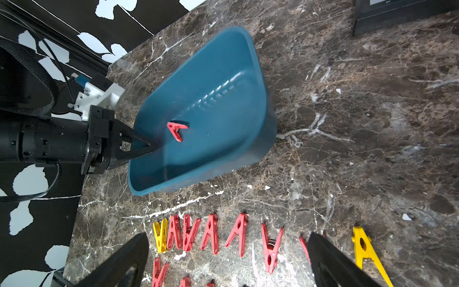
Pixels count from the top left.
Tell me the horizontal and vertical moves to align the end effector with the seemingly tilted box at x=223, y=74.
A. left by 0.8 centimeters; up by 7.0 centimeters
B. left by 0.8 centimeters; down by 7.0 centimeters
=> A. left by 0.8 centimeters; up by 7.0 centimeters
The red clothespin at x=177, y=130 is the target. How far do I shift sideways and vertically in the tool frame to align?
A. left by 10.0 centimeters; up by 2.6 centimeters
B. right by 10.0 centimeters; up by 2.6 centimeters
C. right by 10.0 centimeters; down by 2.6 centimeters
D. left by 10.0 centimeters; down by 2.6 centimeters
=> D. left by 10.0 centimeters; down by 2.6 centimeters
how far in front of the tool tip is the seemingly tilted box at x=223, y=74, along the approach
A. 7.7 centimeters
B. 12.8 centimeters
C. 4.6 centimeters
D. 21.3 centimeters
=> D. 21.3 centimeters
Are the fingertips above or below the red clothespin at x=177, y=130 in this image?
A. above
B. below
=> B. below
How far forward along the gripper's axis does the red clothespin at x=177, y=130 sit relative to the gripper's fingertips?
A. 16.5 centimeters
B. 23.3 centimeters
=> B. 23.3 centimeters
